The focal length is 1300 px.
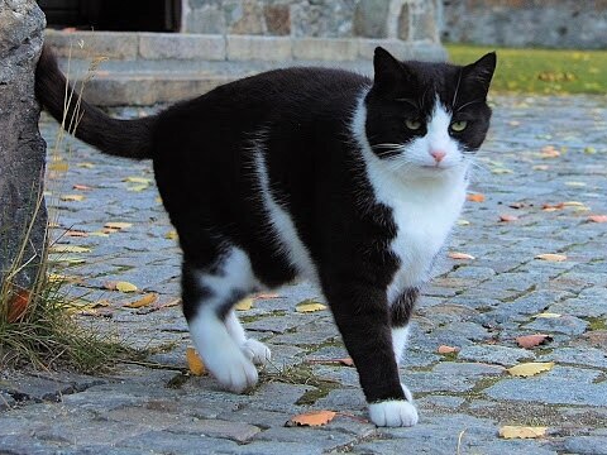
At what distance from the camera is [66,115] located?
369 centimetres

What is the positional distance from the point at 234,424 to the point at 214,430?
83 mm

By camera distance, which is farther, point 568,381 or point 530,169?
point 530,169

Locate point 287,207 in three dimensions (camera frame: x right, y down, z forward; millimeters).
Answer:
(-43, -53, 3494)

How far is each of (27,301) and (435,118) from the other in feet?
4.13

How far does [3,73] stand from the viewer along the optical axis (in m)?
3.55

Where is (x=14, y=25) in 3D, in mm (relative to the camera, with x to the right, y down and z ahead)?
(-791, -552, 3557)

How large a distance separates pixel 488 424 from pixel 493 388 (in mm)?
373

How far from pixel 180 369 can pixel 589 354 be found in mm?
1253

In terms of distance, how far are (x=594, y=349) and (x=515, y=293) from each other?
2.77 feet

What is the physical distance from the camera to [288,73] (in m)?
3.71

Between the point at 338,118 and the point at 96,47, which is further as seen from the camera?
the point at 96,47

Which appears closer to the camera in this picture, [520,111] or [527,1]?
[520,111]

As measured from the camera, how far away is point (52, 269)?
441 cm

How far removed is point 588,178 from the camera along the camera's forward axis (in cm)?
793

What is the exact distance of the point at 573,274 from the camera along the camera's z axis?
519cm

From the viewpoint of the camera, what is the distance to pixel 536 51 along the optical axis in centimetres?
2641

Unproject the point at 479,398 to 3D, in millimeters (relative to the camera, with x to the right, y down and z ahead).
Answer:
(473, 460, 3478)

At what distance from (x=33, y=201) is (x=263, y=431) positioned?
1055 millimetres

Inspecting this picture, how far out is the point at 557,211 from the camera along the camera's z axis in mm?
6746

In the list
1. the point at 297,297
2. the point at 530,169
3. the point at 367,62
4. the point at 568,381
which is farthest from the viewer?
the point at 367,62

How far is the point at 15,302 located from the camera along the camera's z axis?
11.9 feet

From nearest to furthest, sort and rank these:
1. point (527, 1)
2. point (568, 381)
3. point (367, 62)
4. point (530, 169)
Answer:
point (568, 381), point (530, 169), point (367, 62), point (527, 1)
